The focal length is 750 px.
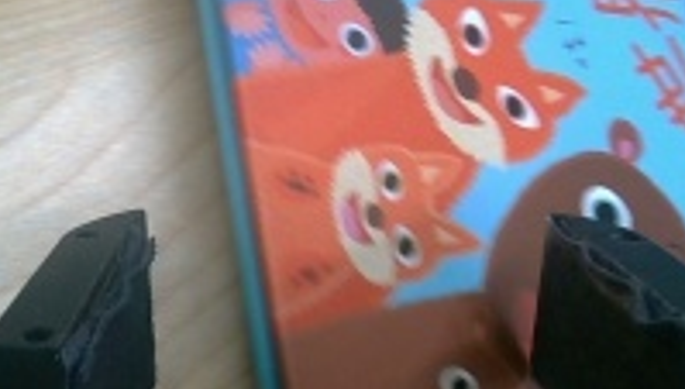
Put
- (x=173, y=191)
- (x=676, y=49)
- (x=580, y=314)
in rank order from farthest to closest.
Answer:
(x=676, y=49), (x=173, y=191), (x=580, y=314)

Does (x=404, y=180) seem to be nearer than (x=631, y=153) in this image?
Yes

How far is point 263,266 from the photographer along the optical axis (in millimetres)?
94

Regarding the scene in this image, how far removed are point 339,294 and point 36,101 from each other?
0.053m

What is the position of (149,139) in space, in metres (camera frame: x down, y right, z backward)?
(-0.008, -0.030, -0.115)

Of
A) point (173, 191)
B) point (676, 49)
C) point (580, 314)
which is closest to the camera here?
point (580, 314)

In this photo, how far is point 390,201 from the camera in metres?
0.104

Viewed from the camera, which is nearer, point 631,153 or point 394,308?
point 394,308

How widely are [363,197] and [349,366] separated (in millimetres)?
23

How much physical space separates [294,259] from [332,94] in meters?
0.024

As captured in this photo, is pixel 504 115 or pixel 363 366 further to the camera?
pixel 504 115

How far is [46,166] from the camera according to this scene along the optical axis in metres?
0.106

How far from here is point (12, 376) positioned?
63mm

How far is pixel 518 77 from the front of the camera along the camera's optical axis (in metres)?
0.122

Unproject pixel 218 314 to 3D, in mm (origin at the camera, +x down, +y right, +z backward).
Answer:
(18, -19, -110)

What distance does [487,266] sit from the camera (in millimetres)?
107

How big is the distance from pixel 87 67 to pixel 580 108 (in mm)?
79

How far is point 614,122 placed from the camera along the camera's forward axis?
13.1cm

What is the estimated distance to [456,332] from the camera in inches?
4.04

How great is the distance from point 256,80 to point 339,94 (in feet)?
0.039

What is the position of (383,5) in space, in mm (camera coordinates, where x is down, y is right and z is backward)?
(-27, 6, -112)

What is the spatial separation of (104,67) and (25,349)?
63mm

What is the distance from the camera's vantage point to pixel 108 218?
0.327 feet
